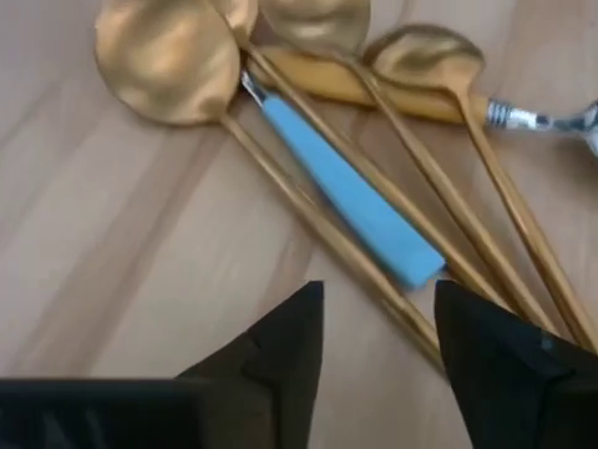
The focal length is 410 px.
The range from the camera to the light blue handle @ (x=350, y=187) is 5 in.
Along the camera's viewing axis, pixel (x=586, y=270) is 5 in out.
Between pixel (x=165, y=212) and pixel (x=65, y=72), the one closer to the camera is pixel (x=165, y=212).
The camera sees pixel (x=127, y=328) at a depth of 5 in.
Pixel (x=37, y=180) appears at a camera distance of 6 in.
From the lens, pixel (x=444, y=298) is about 4 in away.
